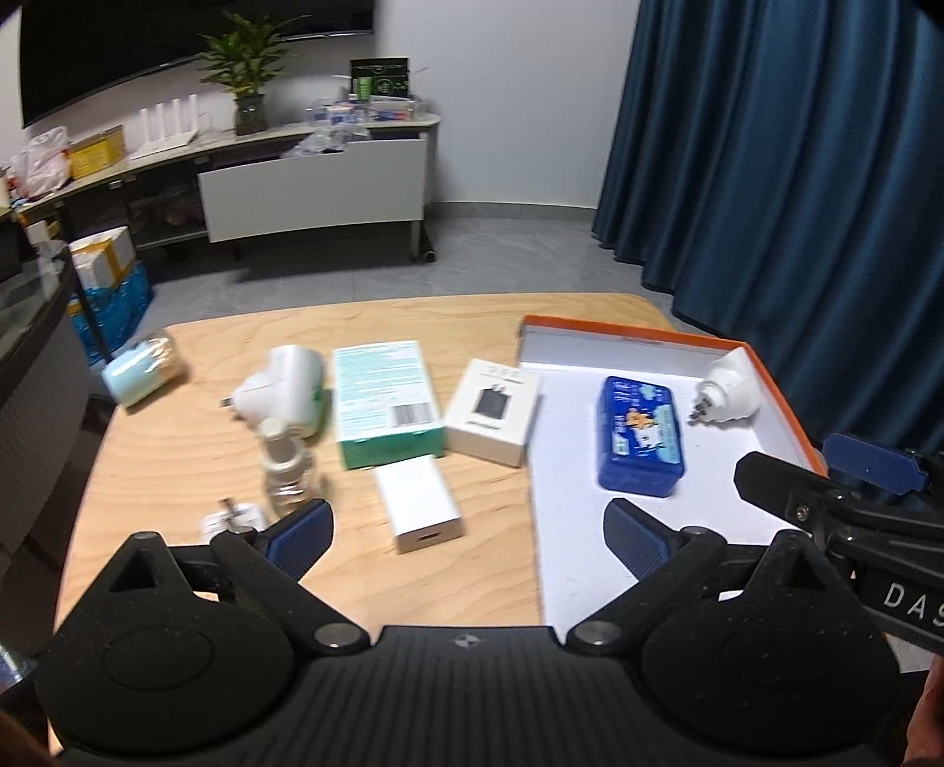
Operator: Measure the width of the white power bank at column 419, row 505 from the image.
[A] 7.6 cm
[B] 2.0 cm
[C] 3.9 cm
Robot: C
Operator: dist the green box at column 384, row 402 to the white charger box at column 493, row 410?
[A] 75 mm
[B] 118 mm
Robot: A
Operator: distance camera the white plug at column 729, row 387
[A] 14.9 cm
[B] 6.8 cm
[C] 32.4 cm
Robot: C
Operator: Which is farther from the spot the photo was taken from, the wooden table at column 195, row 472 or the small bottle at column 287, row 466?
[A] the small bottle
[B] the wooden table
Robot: B
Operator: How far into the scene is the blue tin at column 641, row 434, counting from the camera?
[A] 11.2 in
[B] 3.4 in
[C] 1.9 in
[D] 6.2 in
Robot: A
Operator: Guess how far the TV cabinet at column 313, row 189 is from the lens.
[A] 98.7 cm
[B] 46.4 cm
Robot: A
